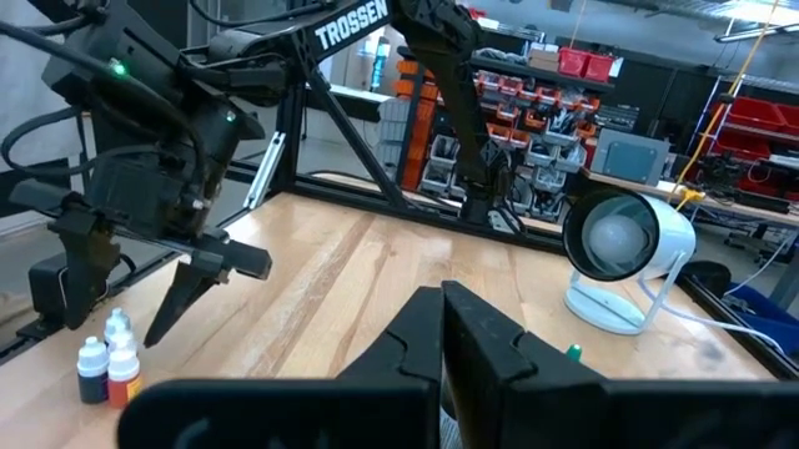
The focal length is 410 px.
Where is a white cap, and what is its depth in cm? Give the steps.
Position in the image: (93, 354)
Edge pixels: (93, 337), (93, 376)
Size in the image = 376 - 337 = 39 px
Real size ≈ 2.6 cm
Distance from the camera = focal length * real size / size in the image = 410 * 2.6 / 39 = 27.3 cm
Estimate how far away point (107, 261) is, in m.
0.32
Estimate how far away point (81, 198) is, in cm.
29.8
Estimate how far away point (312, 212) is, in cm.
68.1
